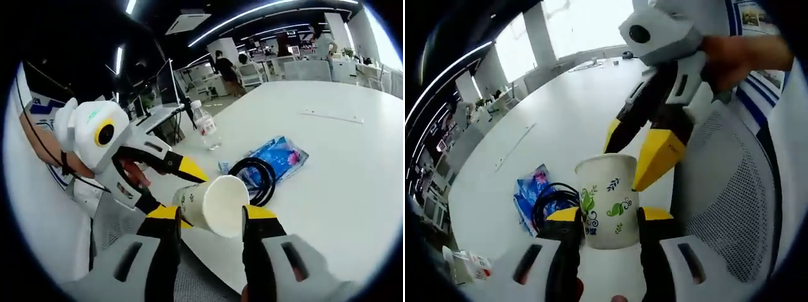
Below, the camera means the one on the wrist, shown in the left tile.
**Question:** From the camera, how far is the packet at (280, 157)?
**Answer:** approx. 27.8cm

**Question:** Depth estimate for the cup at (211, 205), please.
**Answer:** approx. 11.3cm

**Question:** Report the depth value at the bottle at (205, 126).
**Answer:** approx. 41.6cm

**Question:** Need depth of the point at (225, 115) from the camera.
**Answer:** approx. 70.5cm

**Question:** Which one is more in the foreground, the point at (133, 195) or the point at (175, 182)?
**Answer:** the point at (133, 195)

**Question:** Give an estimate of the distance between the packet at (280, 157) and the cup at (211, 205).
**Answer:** approx. 23.6cm

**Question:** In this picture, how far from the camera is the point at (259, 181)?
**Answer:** approx. 26.0cm

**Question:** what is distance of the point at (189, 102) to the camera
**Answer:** approx. 76.4cm

